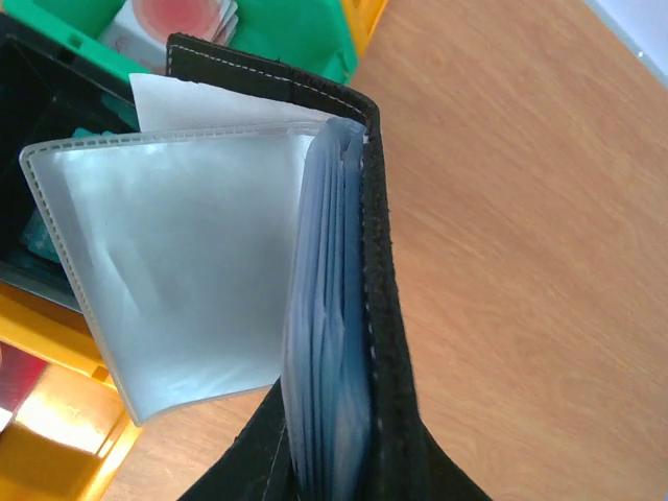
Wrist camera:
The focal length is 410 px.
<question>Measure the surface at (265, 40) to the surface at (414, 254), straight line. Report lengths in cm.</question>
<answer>It's about 21.5 centimeters.</answer>
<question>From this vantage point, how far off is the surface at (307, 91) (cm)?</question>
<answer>Its depth is about 11.5 centimeters.</answer>
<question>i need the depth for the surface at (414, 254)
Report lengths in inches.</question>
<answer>Roughly 14.4 inches.</answer>
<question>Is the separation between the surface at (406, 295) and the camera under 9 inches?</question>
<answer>No</answer>
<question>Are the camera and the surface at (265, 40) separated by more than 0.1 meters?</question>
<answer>Yes</answer>
